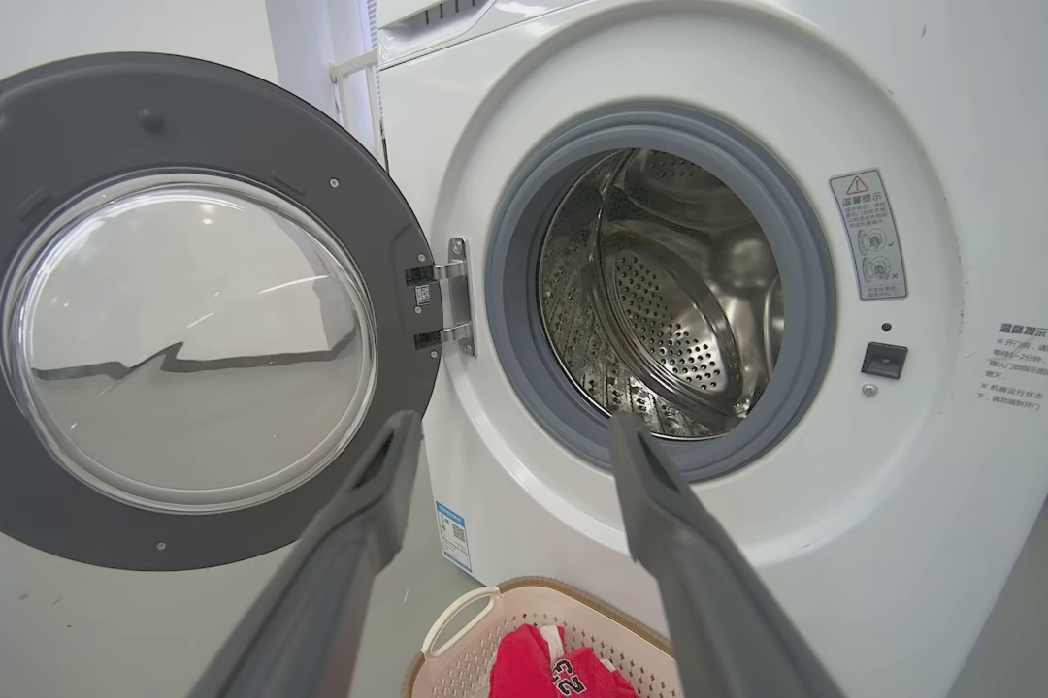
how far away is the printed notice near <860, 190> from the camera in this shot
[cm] About 29.0 cm.
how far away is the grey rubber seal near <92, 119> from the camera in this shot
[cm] About 34.5 cm.
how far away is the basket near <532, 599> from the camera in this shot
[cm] About 58.5 cm.
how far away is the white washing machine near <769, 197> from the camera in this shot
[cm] About 32.3 cm.
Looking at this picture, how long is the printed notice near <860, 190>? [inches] About 3.2 in.
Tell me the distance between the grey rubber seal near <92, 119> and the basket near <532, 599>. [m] About 0.628 m.
